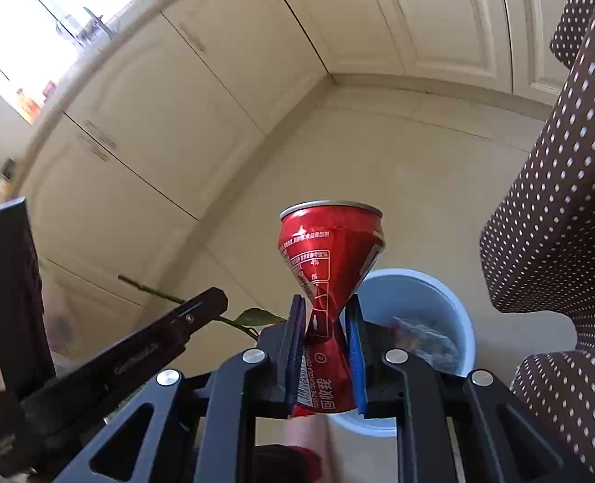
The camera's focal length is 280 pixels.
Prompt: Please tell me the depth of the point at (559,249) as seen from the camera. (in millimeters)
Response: 147 mm

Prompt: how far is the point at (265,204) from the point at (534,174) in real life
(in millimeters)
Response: 923 mm

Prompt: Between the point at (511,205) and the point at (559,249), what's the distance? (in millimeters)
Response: 65 mm

